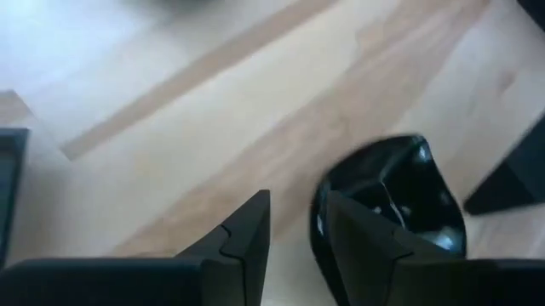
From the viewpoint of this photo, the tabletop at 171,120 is 14.4 cm away.
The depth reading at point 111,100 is 13.8 cm.
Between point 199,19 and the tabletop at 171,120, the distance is 6.6 cm.
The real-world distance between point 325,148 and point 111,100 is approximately 11.8 cm.
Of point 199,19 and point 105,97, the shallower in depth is point 105,97.
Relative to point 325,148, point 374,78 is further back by 2.5 cm.
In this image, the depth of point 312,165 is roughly 15.9 cm.
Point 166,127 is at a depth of 14.2 cm.
